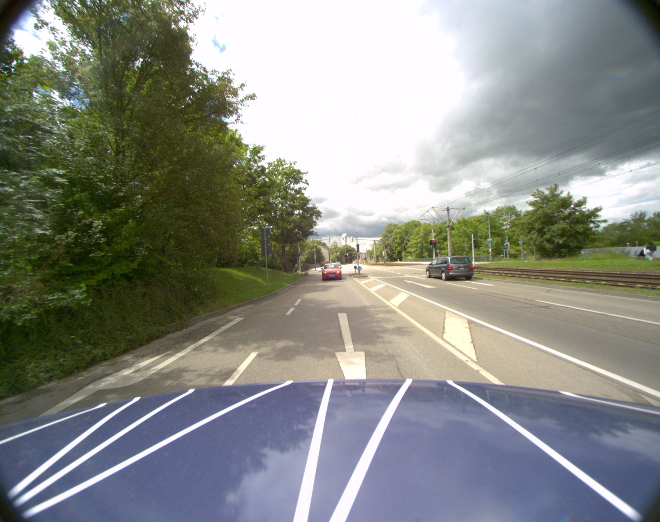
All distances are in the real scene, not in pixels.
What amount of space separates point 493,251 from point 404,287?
3868 cm

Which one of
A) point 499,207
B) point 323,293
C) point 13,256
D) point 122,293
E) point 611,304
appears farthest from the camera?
point 499,207

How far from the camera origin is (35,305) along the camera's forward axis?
3717mm

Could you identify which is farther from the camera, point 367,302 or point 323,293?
point 323,293

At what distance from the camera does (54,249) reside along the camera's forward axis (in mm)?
4205

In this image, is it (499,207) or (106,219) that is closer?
(106,219)

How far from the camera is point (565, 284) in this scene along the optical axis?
11.7 metres

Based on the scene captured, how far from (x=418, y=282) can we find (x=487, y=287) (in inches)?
174

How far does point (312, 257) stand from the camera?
71.0 m

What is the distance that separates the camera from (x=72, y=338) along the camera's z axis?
3987 mm

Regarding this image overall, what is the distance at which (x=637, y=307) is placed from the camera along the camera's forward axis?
6.77 metres

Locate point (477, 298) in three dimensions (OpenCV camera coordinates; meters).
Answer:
(5.87, 1.38, 9.31)

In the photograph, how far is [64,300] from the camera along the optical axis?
3.94 m

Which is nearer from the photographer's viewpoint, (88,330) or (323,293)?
(88,330)

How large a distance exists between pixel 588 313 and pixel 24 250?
12.2 m

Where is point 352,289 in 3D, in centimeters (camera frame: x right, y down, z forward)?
(122, 153, 1355)

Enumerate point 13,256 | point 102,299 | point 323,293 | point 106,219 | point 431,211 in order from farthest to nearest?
point 431,211, point 323,293, point 106,219, point 102,299, point 13,256

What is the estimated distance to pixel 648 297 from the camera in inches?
294

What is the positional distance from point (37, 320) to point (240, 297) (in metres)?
7.33

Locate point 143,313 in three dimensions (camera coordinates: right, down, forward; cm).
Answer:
(-444, 119, 548)

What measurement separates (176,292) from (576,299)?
527 inches

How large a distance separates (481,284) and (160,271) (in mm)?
15480

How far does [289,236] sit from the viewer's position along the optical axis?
24.9 meters
